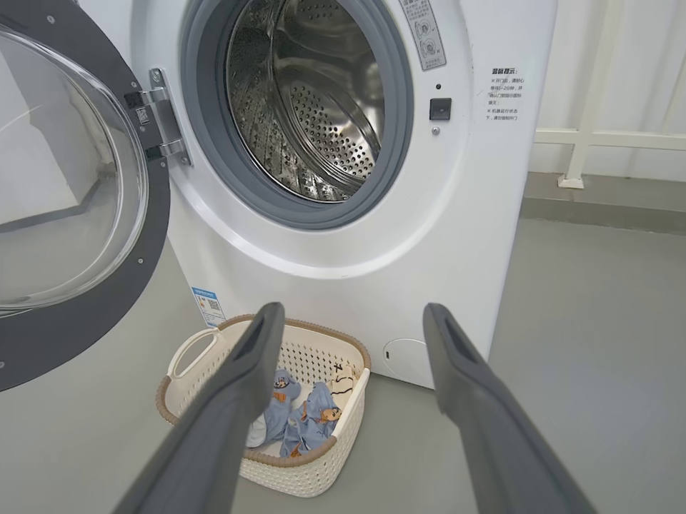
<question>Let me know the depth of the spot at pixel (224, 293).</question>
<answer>25.9 in</answer>
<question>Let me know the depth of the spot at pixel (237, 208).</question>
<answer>21.5 in</answer>
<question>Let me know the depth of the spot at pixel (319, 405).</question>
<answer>19.2 in</answer>
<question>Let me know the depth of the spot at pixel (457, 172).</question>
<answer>14.7 in</answer>
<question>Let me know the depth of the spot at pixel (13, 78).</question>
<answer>13.8 in</answer>
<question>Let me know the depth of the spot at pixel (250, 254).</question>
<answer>22.3 in</answer>
